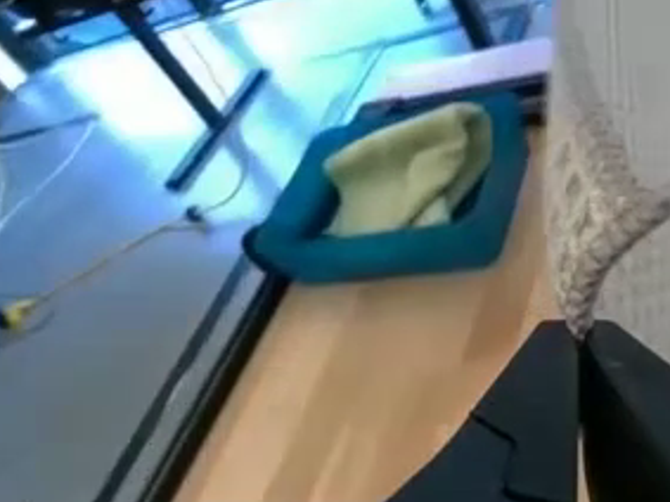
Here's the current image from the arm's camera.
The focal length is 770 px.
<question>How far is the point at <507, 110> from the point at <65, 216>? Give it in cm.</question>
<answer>About 312.2 centimeters, straight-line.</answer>
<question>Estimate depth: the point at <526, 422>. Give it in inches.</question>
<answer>2.8 inches or so.</answer>
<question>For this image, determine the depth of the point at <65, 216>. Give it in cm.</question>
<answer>357.9 centimeters.</answer>
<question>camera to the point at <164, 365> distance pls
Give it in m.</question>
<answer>2.397 meters from the camera.</answer>
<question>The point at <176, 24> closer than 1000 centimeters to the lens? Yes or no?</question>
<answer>Yes</answer>
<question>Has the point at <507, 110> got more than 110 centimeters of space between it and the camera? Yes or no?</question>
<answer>No</answer>
